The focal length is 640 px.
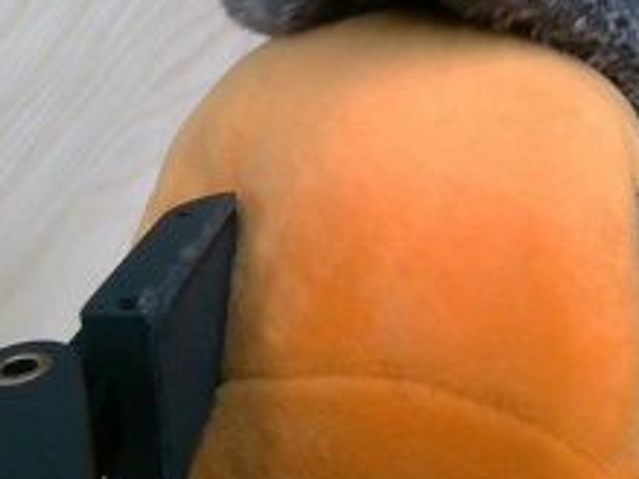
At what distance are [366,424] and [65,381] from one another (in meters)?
0.033

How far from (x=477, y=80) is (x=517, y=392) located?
52 mm

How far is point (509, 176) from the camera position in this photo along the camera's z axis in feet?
0.260

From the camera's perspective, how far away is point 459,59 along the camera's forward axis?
0.339 ft

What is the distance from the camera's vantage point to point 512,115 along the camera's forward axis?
0.098 meters

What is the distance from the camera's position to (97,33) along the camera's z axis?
298 mm

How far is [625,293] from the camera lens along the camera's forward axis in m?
0.078

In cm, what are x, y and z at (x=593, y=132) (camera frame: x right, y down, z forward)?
(4.5, -1.7, 10.0)

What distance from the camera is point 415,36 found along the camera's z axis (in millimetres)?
109

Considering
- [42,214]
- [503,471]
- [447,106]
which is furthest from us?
[42,214]

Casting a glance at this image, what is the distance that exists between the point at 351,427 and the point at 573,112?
0.202 ft

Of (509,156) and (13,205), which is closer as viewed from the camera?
(509,156)

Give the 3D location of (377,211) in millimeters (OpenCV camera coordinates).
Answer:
(8, -4, 81)

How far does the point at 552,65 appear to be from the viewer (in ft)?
0.341

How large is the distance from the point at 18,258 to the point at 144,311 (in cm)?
17.7

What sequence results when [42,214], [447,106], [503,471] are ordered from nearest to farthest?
[503,471] → [447,106] → [42,214]

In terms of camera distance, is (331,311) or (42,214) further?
(42,214)

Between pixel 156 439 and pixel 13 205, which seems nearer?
pixel 156 439

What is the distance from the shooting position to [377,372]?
0.254 ft

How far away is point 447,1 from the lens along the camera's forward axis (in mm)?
108

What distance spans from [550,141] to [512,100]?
1.2 cm

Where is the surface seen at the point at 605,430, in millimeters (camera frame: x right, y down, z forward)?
(33, 22, 72)
